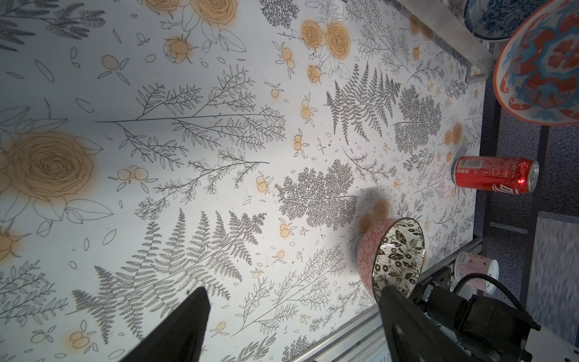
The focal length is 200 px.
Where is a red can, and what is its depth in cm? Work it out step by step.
Position in the image: (495, 178)
Edge pixels: (493, 190), (496, 156)
Apparent size = √((496 - 493)² + (190 - 156)²) = 34 px
Actual size ≈ 6.2 cm
Depth = focal length · actual size / apparent size = 200 · 6.2 / 34 = 36.5 cm
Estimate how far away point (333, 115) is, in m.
0.260
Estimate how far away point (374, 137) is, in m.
0.305
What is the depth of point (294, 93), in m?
0.228
